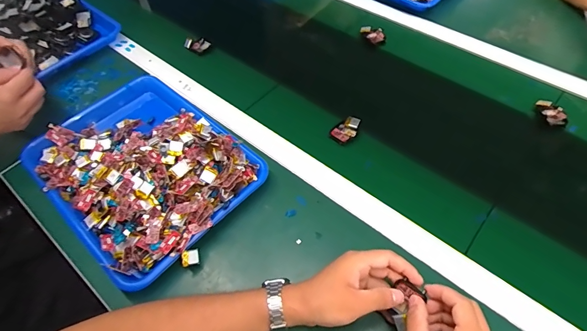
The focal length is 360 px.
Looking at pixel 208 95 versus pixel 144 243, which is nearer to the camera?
pixel 144 243

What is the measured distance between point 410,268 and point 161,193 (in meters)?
0.328

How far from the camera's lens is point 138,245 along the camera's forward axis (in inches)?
17.60

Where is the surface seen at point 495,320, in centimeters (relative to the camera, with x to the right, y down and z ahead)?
(23.6, 18.1, 41.6)

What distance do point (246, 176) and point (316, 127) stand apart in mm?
154

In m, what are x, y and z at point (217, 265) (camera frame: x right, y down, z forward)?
(-0.099, 0.131, 0.465)

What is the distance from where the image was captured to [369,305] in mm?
367

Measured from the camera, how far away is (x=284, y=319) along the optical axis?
374 millimetres

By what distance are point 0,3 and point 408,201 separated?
0.929 metres

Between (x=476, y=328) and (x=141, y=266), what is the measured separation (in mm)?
377

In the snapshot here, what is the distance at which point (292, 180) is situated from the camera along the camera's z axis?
1.735 ft

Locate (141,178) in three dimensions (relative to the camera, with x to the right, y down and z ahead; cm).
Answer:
(-21.2, 1.8, 49.6)

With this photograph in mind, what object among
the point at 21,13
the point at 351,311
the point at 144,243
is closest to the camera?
the point at 351,311

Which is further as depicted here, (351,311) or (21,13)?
(21,13)

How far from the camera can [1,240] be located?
24.74 inches

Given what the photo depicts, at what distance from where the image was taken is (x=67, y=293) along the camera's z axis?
0.695 meters

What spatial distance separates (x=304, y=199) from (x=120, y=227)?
25.1cm

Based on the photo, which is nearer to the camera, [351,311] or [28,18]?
[351,311]

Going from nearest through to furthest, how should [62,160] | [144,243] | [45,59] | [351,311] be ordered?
[351,311] → [144,243] → [62,160] → [45,59]

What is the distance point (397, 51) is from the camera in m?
0.712

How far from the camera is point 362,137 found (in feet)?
1.903

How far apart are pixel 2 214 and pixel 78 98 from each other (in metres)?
0.243

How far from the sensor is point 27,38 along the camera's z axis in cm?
74.0
